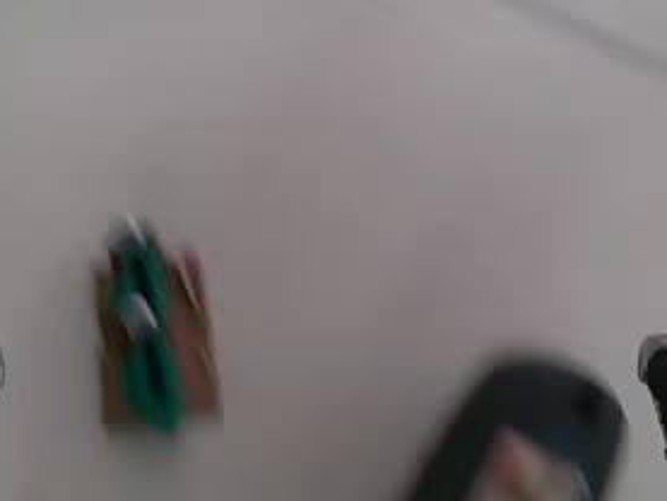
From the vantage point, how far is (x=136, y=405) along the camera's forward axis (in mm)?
200

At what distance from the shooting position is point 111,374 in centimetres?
20.8

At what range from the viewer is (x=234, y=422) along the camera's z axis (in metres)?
0.212

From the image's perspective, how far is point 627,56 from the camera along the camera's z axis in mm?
262

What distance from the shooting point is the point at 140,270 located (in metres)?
0.209

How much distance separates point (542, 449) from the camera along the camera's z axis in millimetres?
186

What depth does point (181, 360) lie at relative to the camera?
0.203 m

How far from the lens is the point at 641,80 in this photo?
259 millimetres
